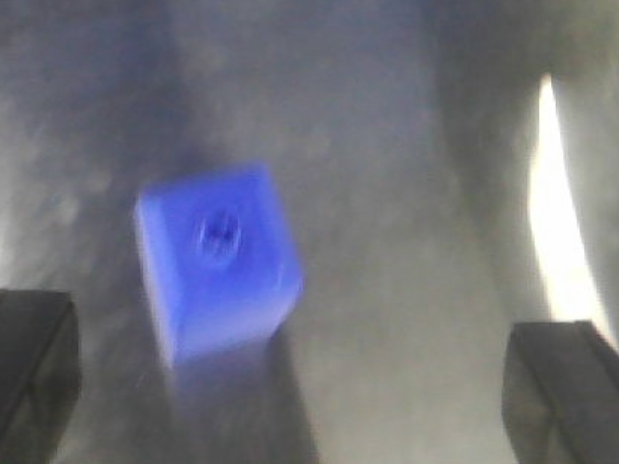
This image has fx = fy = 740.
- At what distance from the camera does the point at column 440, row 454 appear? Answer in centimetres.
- It's 29.2 centimetres away.
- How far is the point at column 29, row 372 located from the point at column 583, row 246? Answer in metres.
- approx 0.289 metres
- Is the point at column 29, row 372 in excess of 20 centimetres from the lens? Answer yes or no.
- No
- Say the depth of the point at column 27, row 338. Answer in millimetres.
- It's about 98 millimetres away.
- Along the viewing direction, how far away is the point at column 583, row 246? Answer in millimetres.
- 336 millimetres, roughly.
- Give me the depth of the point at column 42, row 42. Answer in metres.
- Roughly 0.311 metres.
